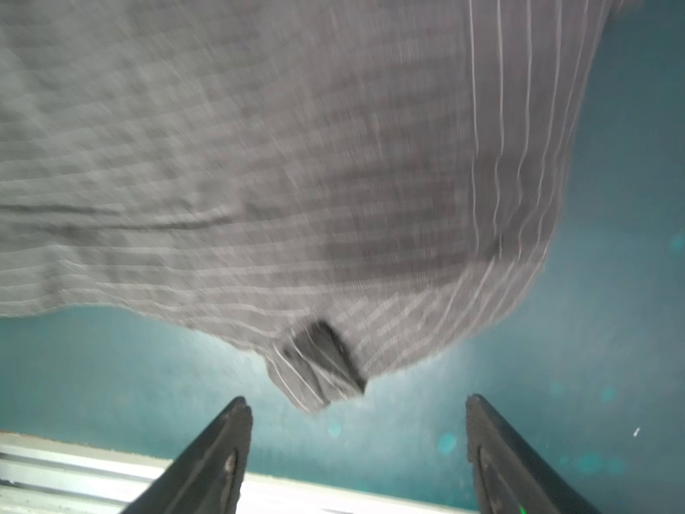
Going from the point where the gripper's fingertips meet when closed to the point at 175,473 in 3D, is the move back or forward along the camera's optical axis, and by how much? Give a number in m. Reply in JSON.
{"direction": "back", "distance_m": 0.024}

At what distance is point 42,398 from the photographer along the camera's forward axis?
263 mm

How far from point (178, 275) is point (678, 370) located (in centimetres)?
34.2

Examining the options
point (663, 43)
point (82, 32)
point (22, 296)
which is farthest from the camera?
point (22, 296)

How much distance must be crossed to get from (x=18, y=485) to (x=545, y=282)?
496 mm

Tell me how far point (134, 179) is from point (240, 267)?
0.318ft

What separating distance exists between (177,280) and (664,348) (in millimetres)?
328

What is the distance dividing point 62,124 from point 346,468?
315 millimetres

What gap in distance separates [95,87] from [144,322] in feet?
0.51

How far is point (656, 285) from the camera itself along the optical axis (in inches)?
7.00

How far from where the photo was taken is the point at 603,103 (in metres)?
0.16

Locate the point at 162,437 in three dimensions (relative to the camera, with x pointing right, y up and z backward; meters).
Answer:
(-0.157, -0.148, -0.257)

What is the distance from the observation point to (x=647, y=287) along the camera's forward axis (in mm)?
179

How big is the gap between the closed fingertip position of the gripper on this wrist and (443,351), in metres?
0.13

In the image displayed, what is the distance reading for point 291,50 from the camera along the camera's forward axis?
163 millimetres

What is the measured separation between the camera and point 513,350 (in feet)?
0.65

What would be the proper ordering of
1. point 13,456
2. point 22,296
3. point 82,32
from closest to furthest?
point 82,32
point 22,296
point 13,456

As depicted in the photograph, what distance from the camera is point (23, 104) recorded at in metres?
0.20

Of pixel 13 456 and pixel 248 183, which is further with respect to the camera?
pixel 13 456

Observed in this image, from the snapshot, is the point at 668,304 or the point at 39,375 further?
the point at 39,375

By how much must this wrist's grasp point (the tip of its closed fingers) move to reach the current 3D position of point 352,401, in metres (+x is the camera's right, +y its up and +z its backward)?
(0.008, -0.056, -0.129)

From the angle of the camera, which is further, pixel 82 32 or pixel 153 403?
pixel 153 403

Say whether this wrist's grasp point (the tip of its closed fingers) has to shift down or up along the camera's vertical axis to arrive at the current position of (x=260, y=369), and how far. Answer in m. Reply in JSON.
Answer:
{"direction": "down", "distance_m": 0.034}

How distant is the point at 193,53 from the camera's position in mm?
173

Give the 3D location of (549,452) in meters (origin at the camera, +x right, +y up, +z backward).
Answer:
(0.155, -0.137, -0.215)

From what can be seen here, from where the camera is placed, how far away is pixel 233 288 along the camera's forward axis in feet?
0.61

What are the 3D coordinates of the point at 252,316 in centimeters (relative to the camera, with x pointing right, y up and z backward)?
(-5.7, -3.5, -18.5)
